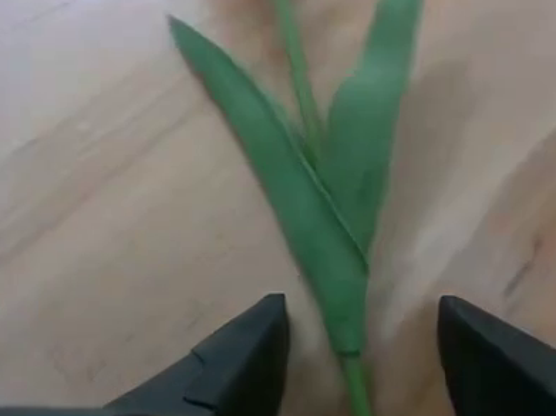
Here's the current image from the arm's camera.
**Should the jaws be shifted right to match up with the leaves located at (322, 193)?**
no

**In the wrist-mounted camera's picture, how far above or below the tool's aim does the leaves located at (322, 193) appear? (Unit: m) Digits only. Use signs: + is up.**
0.030

**How far vertically does the stem located at (363, 398) sit from the gripper's forward line, in the gripper's own frame? (Unit: m) Digits only. Count up as positive.**
-0.007

